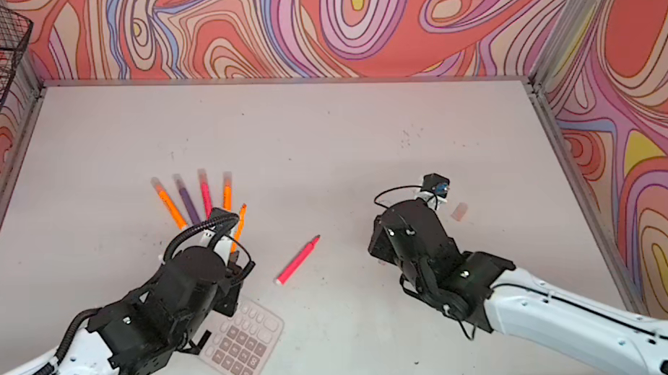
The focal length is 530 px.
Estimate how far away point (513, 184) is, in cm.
107.0
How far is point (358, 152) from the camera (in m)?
1.107
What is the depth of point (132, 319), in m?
0.591
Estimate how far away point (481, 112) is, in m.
1.201
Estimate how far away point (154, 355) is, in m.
0.575
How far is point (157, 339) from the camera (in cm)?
59.0
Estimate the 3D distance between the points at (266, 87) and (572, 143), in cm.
70.7
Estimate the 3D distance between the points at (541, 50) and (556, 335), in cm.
89.0
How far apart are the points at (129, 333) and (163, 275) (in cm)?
6.9
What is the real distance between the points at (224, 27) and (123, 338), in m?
0.758
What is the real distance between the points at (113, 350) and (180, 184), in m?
0.513
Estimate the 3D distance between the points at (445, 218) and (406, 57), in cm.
41.5
